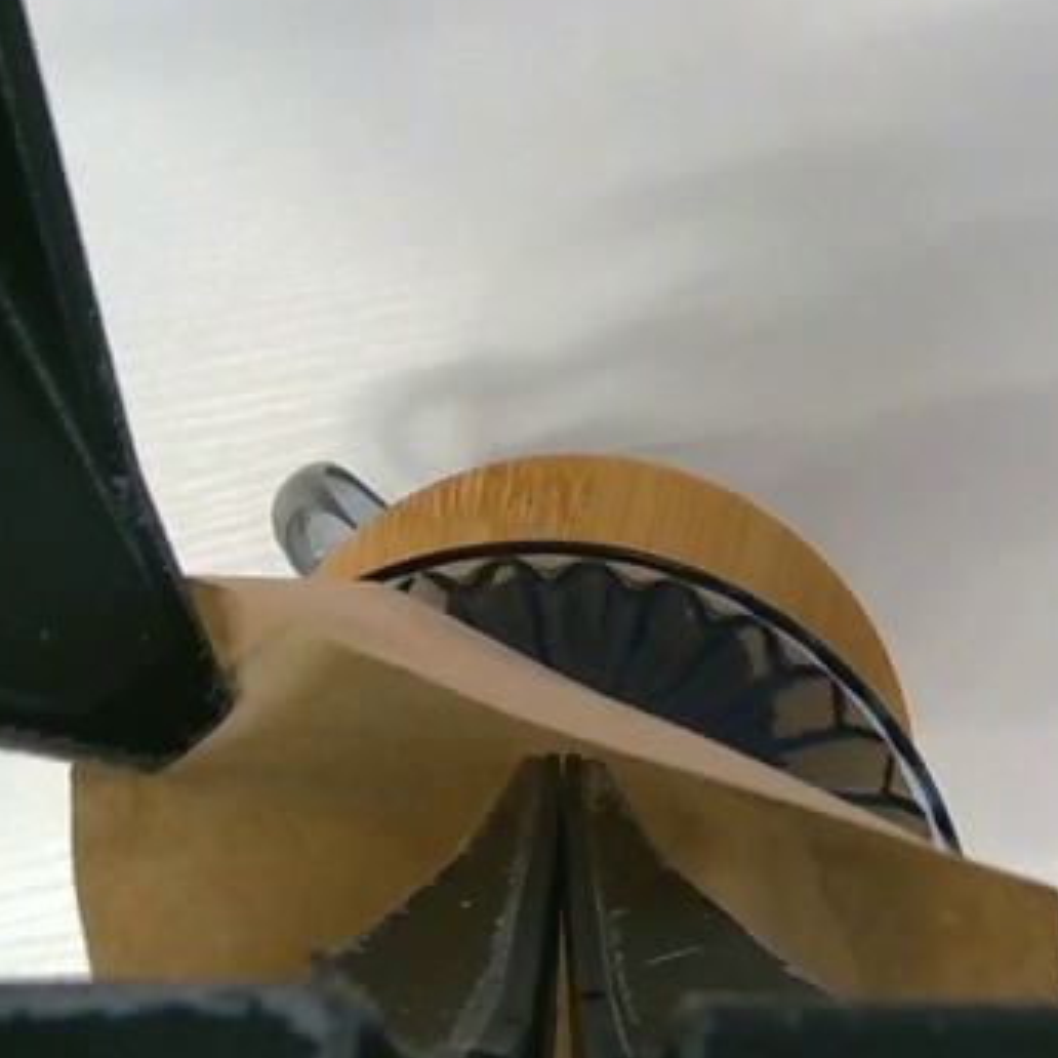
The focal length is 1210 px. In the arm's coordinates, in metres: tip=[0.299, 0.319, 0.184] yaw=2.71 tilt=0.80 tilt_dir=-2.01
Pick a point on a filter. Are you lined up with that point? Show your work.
Filter: pixel (296, 810)
Spot straight below the gripper: (567, 661)
Offset right in the image: about -0.027 m
Offset up in the image: about 0.003 m
Image right, in the arm's axes = (cos(yaw), sin(yaw)) = (cos(2.71), sin(2.71)) = (-0.908, 0.418)
Image up, in the arm's axes = (-sin(yaw), cos(yaw)) = (-0.418, -0.908)
Move = offset right * image right + offset up * image up = -0.027 * (-0.908, 0.418) + 0.003 * (-0.418, -0.908) = (0.023, -0.014) m
New position = tip + move = (0.299, 0.319) + (0.023, -0.014) = (0.322, 0.305) m
Distance to move = sqrt(0.023^2 + (-0.014)^2) = 0.027 m
Lined up (within 0.02 m)? 0.027 >= 0.02, so no
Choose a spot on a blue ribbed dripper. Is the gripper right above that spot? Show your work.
Blue ribbed dripper: pixel (665, 656)
Spot straight below the gripper: (567, 661)
Offset right in the image: about 0.014 m
Offset up in the image: about 0.015 m
Image right, in the arm's axes = (cos(yaw), sin(yaw)) = (cos(2.71), sin(2.71)) = (-0.908, 0.418)
Image up, in the arm's axes = (-sin(yaw), cos(yaw)) = (-0.418, -0.908)
Move = offset right * image right + offset up * image up = 0.014 * (-0.908, 0.418) + 0.015 * (-0.418, -0.908) = (-0.019, -0.008) m
New position = tip + move = (0.299, 0.319) + (-0.019, -0.008) = (0.280, 0.311) m
Distance to move = sqrt((-0.019)^2 + (-0.008)^2) = 0.021 m
Lined up (within 0.02 m)? 0.021 >= 0.02, so no
